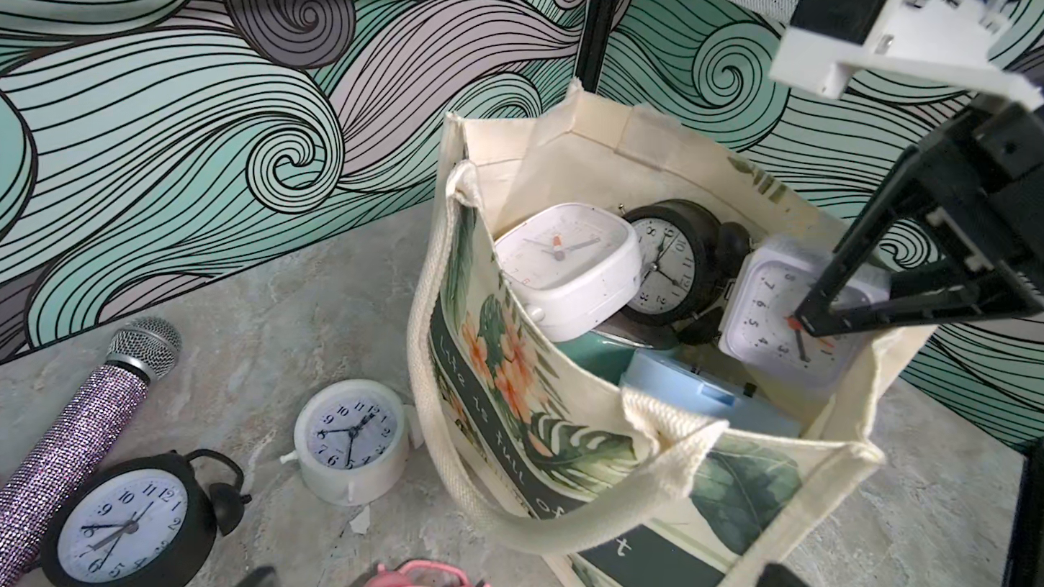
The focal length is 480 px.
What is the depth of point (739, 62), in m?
0.63
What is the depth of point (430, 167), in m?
0.68
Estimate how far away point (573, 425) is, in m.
0.21
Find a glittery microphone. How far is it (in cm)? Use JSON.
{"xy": [38, 498], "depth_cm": 32.9}
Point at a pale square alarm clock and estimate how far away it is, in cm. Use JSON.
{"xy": [767, 303], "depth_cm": 27.4}
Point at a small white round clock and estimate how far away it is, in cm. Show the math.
Position in the image: (353, 442)
Endpoints: (299, 415), (404, 468)
Apparent size = √((404 − 299)² + (468 − 415)²) = 118 px
Physical size ≈ 9.2 cm
Depth = focal length × physical size / apparent size = 480 × 9.2 / 118 = 37.4 cm
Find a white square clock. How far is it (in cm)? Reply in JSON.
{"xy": [567, 267], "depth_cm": 32.1}
